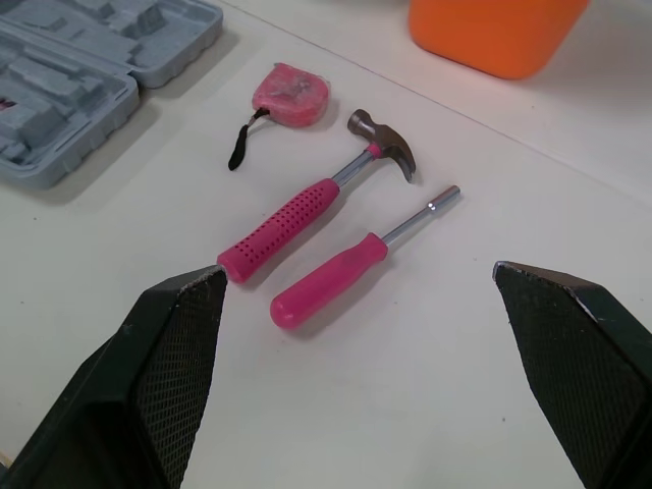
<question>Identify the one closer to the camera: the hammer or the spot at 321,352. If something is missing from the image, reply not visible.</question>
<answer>The spot at 321,352.</answer>
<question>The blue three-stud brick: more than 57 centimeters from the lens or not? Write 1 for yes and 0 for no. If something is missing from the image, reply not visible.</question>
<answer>not visible</answer>
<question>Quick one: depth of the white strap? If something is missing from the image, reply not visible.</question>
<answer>not visible</answer>
